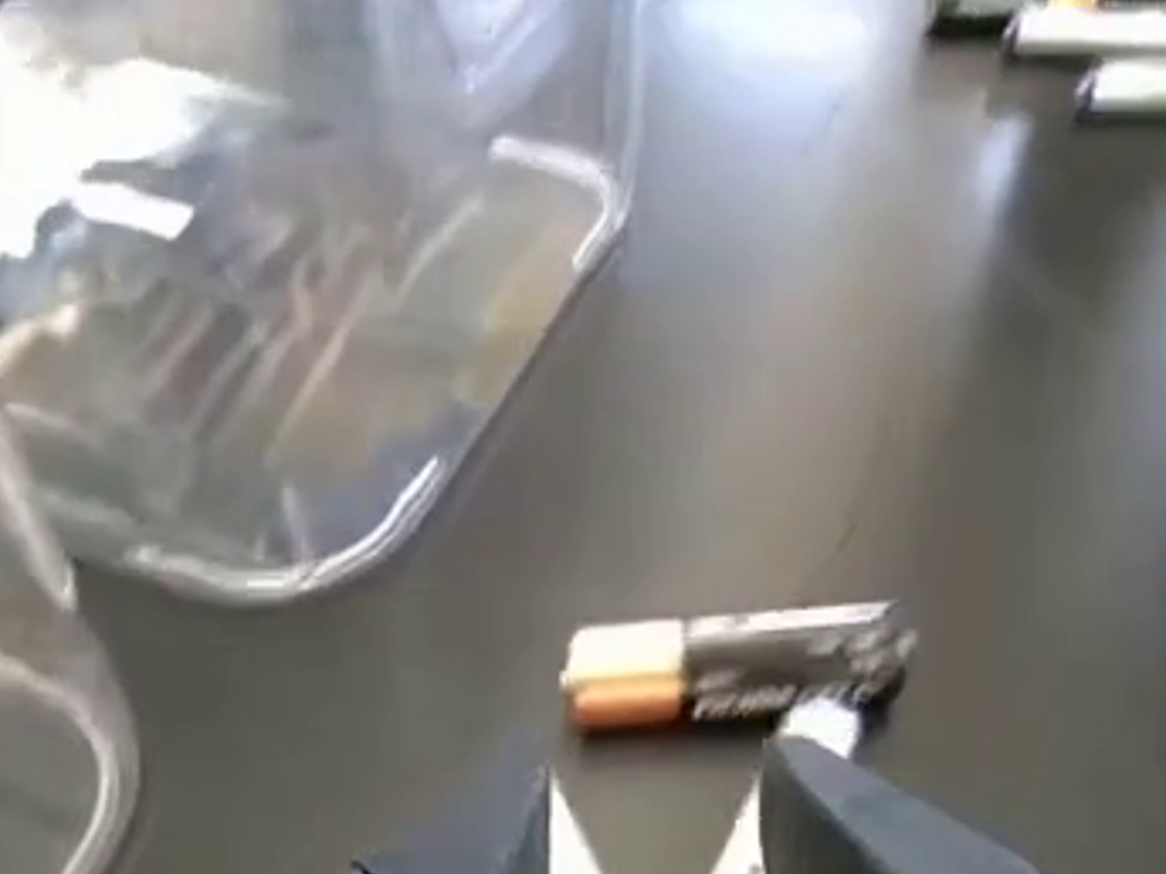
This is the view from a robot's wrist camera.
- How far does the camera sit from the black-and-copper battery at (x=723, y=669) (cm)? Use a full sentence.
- The black-and-copper battery at (x=723, y=669) is at a depth of 16 cm.
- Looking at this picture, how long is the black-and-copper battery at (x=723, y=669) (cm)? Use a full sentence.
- A ruler laid along the black-and-copper battery at (x=723, y=669) would read about 5 cm.
